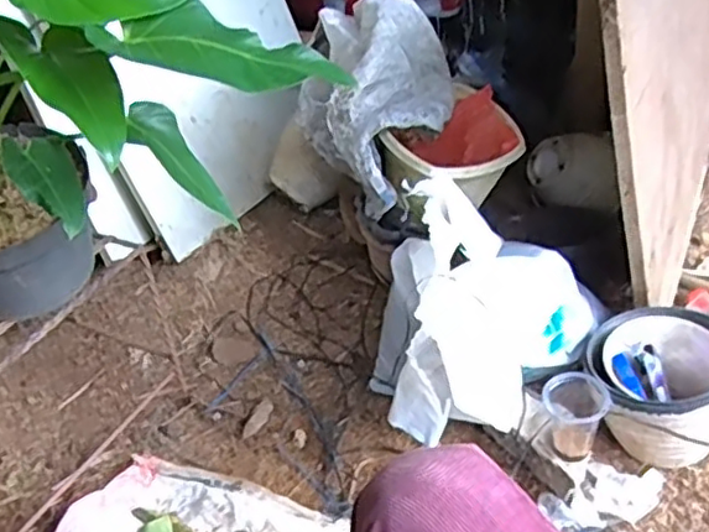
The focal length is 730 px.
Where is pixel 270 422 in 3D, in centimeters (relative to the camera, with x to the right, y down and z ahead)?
(-12.8, 23.9, 111.6)

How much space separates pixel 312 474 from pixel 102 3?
2.211ft

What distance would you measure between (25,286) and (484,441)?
0.63 metres

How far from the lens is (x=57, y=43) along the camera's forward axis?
2.087ft

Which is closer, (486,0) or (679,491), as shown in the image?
(679,491)

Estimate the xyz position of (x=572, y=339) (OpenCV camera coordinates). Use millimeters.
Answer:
(287, 97, 962)

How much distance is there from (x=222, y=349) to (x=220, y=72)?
0.75 metres

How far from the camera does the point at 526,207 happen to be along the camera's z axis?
1.41 metres

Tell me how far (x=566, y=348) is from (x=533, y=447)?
0.14m

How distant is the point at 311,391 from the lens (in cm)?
117.0

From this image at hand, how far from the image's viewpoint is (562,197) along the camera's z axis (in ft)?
4.33

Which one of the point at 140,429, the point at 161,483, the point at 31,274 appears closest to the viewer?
the point at 31,274

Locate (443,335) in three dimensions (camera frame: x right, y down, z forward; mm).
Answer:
(103, 81, 842)

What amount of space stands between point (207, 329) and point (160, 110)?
2.055 feet

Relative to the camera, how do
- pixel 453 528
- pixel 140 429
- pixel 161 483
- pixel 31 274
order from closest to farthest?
pixel 453 528 → pixel 31 274 → pixel 161 483 → pixel 140 429

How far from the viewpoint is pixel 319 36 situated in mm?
1345

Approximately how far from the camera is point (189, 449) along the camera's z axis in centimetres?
110.0

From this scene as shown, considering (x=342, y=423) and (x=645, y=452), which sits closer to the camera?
(x=645, y=452)

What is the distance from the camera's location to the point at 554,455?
89.3 centimetres

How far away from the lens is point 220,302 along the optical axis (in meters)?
1.36

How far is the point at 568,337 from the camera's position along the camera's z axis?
96.1cm

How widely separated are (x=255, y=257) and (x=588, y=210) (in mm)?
640
